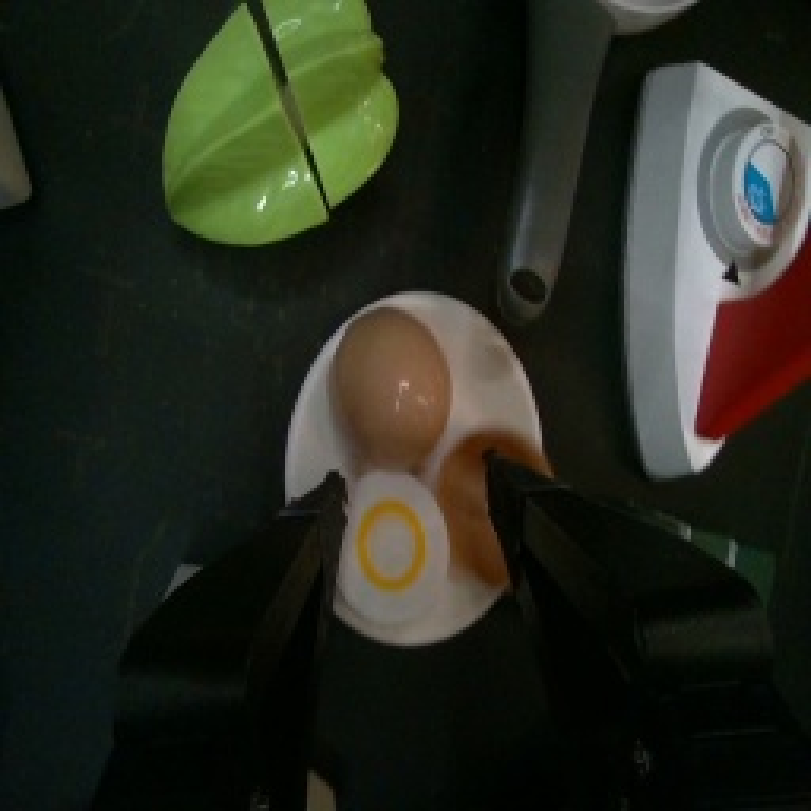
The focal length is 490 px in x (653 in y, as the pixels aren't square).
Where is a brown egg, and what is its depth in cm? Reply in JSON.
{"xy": [397, 378], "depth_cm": 15.9}
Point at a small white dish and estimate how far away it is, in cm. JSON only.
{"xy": [324, 448], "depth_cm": 18.1}
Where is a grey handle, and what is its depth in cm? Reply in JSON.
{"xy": [555, 163], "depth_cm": 16.3}
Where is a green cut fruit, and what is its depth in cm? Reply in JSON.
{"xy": [286, 125], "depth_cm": 14.0}
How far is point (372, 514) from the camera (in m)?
0.164
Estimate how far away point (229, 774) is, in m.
0.068
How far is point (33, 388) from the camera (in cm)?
16.6
